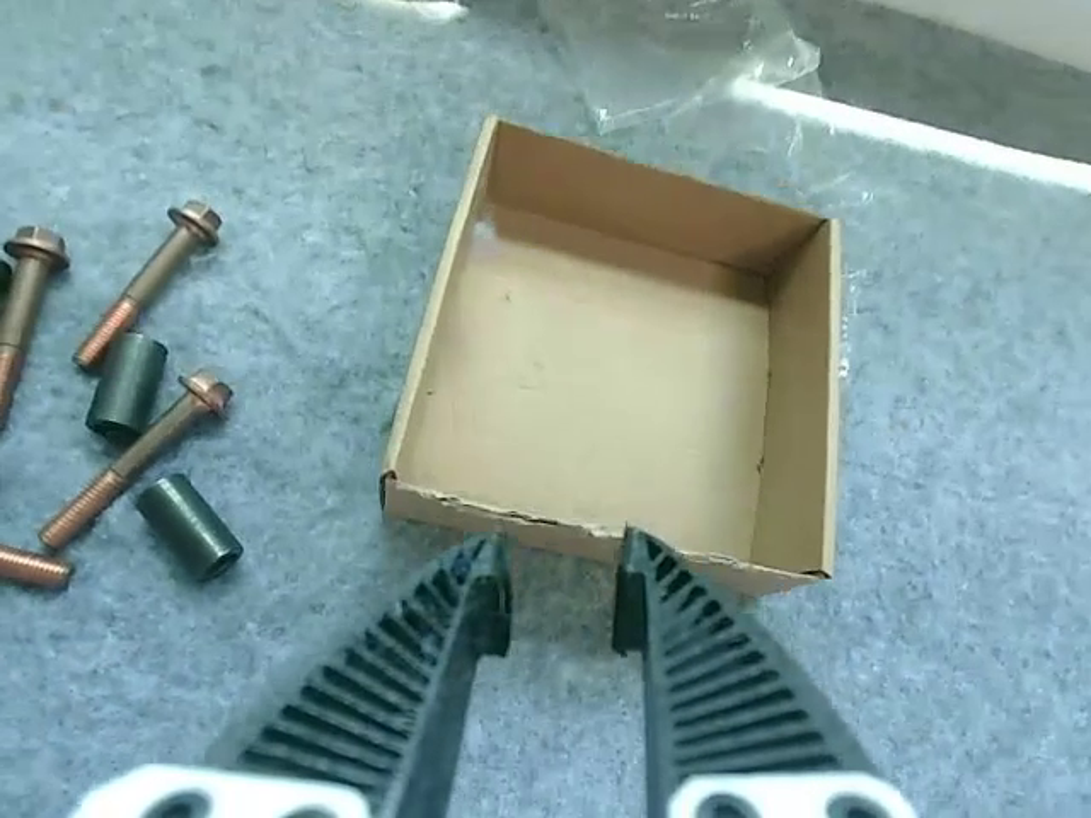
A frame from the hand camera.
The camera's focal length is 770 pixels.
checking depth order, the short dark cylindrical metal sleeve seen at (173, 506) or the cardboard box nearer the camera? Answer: the short dark cylindrical metal sleeve
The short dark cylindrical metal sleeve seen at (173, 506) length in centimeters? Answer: around 3.6 cm
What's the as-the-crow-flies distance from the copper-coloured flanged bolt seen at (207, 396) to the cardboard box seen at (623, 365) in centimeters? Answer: around 16.0 cm
